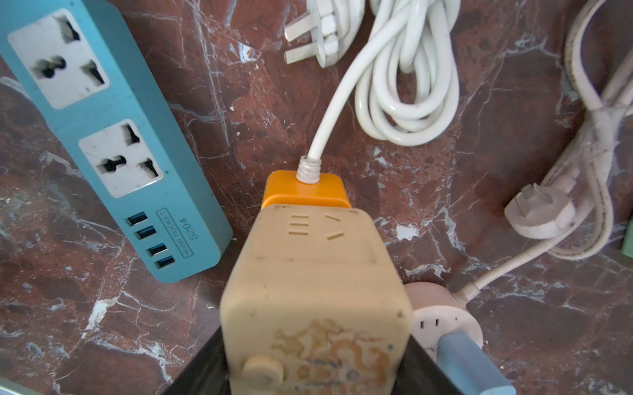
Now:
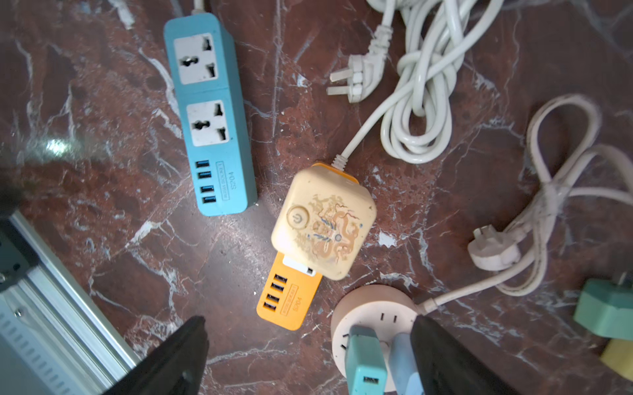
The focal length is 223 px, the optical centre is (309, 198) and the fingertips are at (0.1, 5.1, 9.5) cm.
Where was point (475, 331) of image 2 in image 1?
[519, 296]
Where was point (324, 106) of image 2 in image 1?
[288, 82]
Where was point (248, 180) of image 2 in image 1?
[211, 221]
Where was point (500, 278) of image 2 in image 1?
[552, 243]
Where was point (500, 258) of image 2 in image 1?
[555, 223]
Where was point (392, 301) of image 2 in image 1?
[429, 305]
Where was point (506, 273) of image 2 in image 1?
[561, 235]
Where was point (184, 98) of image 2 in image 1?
[68, 132]
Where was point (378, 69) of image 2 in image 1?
[356, 3]
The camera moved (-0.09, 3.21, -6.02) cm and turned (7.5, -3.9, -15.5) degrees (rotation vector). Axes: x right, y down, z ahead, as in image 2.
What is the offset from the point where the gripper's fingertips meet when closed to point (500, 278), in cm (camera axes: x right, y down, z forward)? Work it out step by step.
Match in image 1: (552, 243)
Lens distortion: small
With the camera's turn undone = (552, 243) rotated by (-7.5, 3.9, 15.5) degrees = (575, 355)
Parallax in y = 355 - 278 = 77 px
Pixels from centre = 355 - 198 = 157 px
Depth = (focal length * move down - pixels from centre * move ahead) / parallax = (223 * 3.21 - 157 * (-6.02)) / 77 = (715.83 - (-945.14)) / 77 = 1660.97 / 77 = 21.6 cm
Right of the camera ≈ 18.6 cm
Down from the camera ≈ 7.3 cm
Offset = (right, down, depth) - fingertips = (18.6, 7.3, 21.6) - (0.1, 5.1, 9.5) = (18.5, 2.2, 12.1) cm
Between the fingers? no
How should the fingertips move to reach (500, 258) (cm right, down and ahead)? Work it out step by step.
Match in image 1: (555, 223)
Lens distortion: small
With the camera's turn undone = (555, 223) rotated by (-7.5, 3.9, 15.5) degrees = (582, 333)
Parallax in x = 582 - 500 = 82 px
Pixels from centre = 582 - 309 = 273 px
Depth = (focal length * move right - pixels from centre * move ahead) / parallax = (223 * (-0.09) - 273 * (-6.02)) / 82 = (-20.07 - (-1643.46)) / 82 = 1623.39 / 82 = 19.8 cm
Right of the camera ≈ 17.1 cm
Down from the camera ≈ 5.0 cm
Offset = (right, down, depth) - fingertips = (17.1, 5.0, 19.8) - (0.1, 5.1, 9.5) = (17.0, -0.1, 10.3) cm
Between the fingers? no
